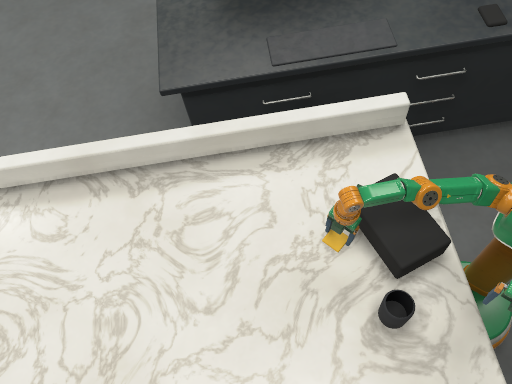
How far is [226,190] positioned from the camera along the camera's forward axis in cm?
159.5

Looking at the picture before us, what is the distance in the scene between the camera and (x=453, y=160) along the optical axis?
250.9 centimetres

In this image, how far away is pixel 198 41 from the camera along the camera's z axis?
208.4 centimetres

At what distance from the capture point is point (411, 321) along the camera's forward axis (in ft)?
4.340

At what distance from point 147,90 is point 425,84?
1714 mm

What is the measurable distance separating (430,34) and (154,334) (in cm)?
166.0

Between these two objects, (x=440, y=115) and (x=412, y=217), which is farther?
(x=440, y=115)

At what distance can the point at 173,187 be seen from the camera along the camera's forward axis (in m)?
1.620

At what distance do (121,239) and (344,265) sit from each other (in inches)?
29.31

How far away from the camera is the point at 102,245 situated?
1.532 m

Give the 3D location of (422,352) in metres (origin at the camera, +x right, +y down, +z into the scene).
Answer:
(0.469, 0.452, 1.279)

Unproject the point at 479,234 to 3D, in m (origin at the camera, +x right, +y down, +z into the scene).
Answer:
(1.126, 0.214, 2.287)

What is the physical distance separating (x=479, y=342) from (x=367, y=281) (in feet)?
1.127

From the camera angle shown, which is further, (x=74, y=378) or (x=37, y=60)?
(x=37, y=60)

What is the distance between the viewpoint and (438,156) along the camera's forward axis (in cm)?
253.0

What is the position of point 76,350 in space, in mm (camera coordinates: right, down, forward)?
(-540, 477, 1366)

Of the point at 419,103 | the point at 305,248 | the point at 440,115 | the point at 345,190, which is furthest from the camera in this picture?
the point at 440,115

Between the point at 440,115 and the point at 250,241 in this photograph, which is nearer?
the point at 250,241

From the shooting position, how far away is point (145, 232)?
1541 mm

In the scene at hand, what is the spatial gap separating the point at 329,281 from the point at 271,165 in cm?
46.8

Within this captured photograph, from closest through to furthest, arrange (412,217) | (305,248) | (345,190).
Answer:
(345,190) → (412,217) → (305,248)

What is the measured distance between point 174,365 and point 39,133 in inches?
82.88

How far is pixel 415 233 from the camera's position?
4.425 feet
